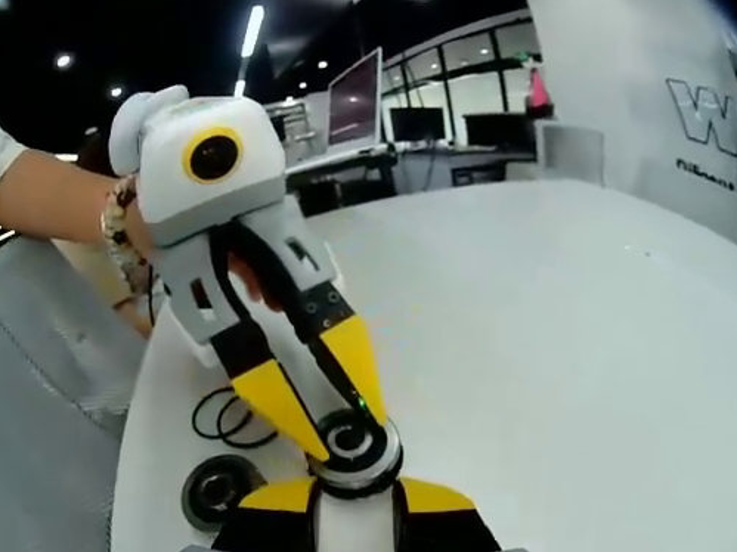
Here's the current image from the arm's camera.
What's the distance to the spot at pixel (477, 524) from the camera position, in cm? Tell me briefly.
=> Maybe 5.8cm.
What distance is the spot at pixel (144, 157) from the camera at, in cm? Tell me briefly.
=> Maybe 10.3cm.
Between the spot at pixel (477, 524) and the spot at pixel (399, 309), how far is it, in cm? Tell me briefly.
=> Somewhere around 19.3cm.
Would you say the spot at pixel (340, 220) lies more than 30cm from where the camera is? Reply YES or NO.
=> YES.
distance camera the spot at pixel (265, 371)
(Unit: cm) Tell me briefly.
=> About 11.6cm from the camera.
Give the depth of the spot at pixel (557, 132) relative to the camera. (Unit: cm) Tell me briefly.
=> I'd estimate 136.8cm.
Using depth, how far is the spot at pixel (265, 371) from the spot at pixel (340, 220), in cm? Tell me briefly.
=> roughly 44.4cm
